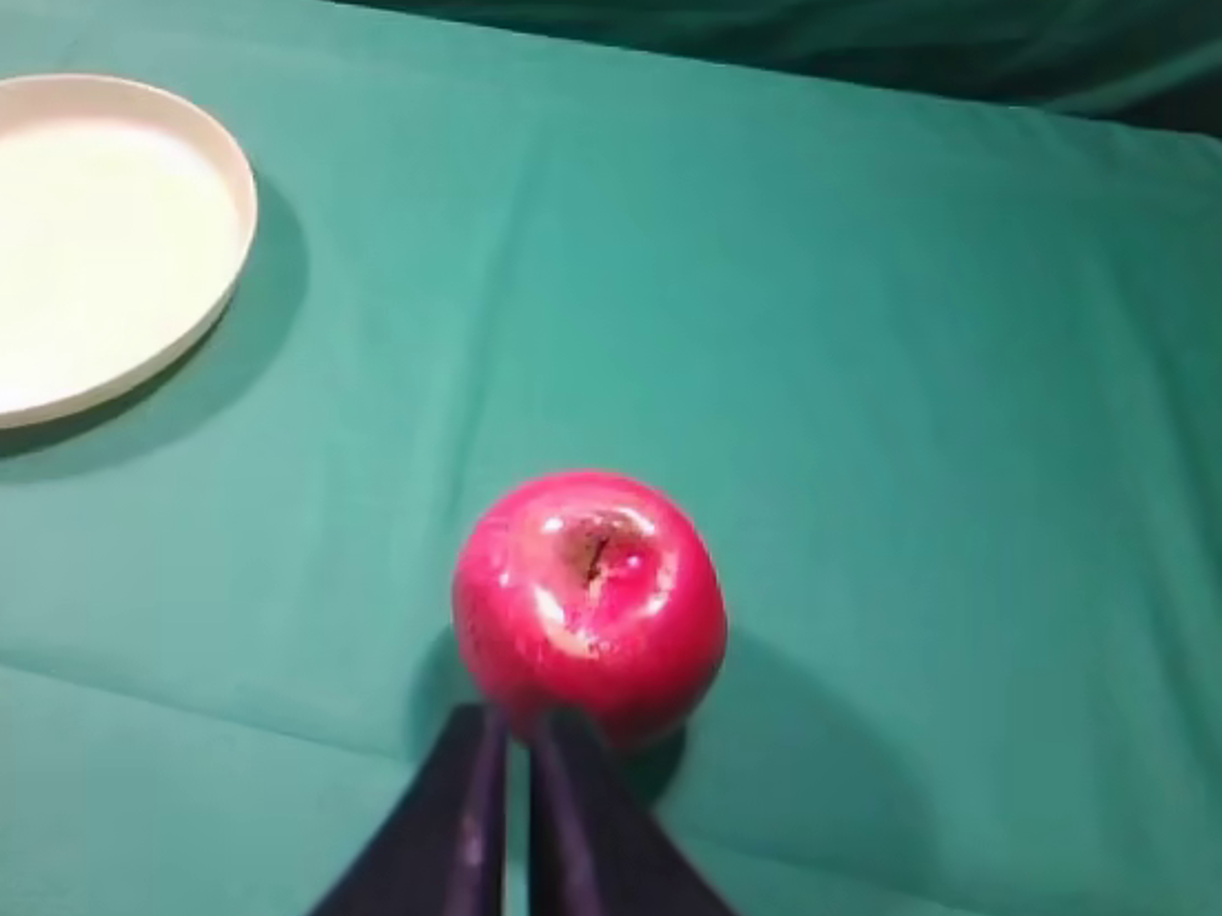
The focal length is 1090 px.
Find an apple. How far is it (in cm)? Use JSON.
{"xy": [588, 606], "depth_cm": 28.3}
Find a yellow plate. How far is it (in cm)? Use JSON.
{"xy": [14, 247], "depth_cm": 44.6}
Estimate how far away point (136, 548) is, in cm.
37.0
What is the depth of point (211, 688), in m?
0.34
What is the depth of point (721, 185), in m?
0.47
